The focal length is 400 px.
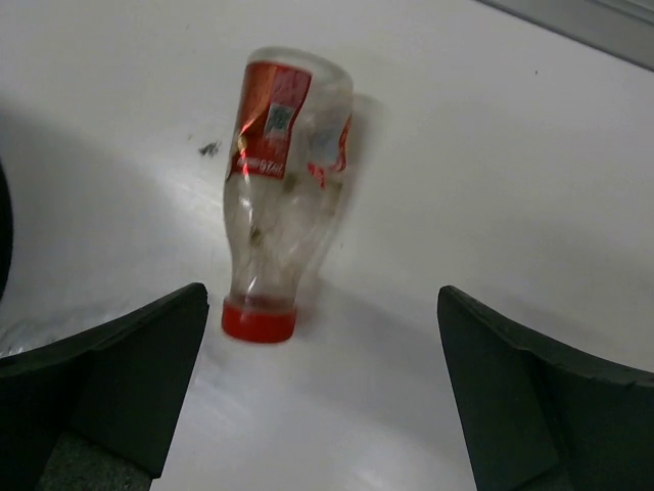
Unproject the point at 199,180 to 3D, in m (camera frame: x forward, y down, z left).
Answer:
(0.249, -0.038, 0.085)

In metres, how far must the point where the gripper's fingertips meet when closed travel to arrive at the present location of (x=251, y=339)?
0.074

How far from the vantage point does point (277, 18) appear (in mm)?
244

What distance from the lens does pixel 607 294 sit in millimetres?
216

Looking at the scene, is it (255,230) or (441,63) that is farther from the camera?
(441,63)

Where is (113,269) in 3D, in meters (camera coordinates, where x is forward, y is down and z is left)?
(0.255, 0.017, 0.142)

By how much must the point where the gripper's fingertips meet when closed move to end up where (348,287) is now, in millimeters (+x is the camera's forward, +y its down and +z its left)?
(86, 7, -13)

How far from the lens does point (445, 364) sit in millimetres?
226

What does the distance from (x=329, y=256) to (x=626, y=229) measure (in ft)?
0.538

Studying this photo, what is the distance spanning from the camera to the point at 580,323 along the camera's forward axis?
0.217m

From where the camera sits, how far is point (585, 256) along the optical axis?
0.218 m

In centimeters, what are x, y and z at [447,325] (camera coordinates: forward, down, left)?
(13.7, 2.8, -3.8)

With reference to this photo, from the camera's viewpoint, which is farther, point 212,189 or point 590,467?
point 212,189

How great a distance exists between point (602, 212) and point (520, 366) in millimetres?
178

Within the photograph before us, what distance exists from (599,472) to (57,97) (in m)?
0.331

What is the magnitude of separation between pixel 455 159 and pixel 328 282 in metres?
0.102

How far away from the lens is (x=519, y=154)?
0.734 ft

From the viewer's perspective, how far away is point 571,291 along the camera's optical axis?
0.716 ft

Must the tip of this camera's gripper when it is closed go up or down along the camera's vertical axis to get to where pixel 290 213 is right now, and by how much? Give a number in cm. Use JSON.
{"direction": "up", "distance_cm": 3.5}

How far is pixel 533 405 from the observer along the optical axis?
3.00 inches

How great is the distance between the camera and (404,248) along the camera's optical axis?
0.231 m

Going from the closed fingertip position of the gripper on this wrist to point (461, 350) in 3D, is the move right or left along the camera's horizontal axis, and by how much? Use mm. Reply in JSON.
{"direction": "right", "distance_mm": 44}

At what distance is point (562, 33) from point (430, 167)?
105 millimetres

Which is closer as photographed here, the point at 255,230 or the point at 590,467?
the point at 590,467

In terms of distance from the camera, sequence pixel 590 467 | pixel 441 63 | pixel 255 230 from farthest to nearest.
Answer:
1. pixel 441 63
2. pixel 255 230
3. pixel 590 467

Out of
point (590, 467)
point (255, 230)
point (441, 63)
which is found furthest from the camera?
point (441, 63)

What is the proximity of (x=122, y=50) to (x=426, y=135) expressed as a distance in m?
0.203
